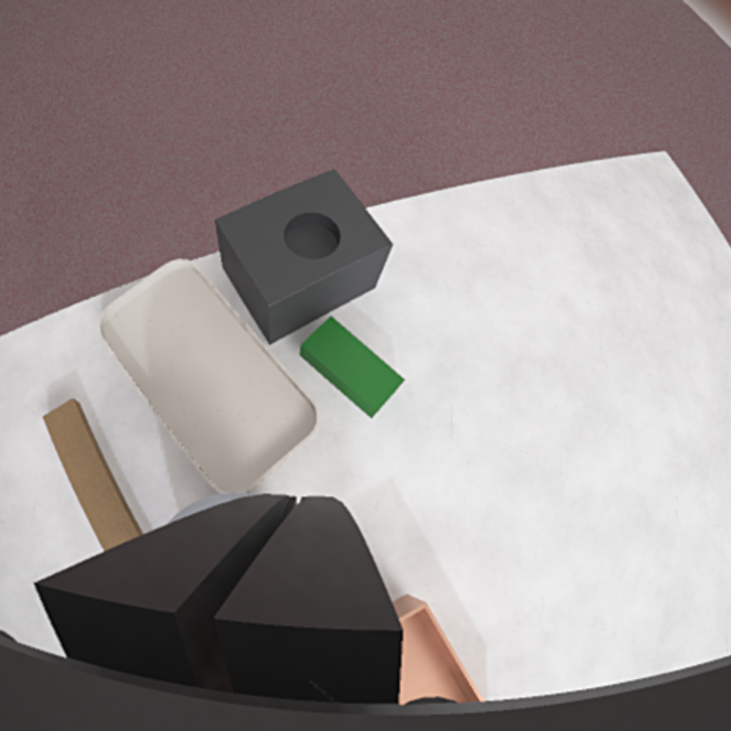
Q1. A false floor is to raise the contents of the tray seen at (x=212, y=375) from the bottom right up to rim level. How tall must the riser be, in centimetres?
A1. Approx. 1 centimeter

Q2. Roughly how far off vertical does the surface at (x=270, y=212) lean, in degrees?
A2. Approx. 90°

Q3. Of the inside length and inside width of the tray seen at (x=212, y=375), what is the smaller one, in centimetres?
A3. Approx. 9 centimeters

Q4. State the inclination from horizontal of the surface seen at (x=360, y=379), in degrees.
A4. Approx. 0°

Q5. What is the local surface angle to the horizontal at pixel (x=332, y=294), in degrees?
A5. Approx. 90°

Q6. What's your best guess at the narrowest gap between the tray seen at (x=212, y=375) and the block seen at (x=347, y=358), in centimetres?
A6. Approx. 2 centimeters

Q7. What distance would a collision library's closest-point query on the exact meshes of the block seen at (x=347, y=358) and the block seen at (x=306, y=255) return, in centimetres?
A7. Approx. 1 centimeter

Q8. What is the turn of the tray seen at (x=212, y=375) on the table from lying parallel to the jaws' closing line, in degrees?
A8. Approx. 45°

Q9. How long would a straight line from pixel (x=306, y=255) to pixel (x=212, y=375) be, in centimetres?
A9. Approx. 11 centimeters

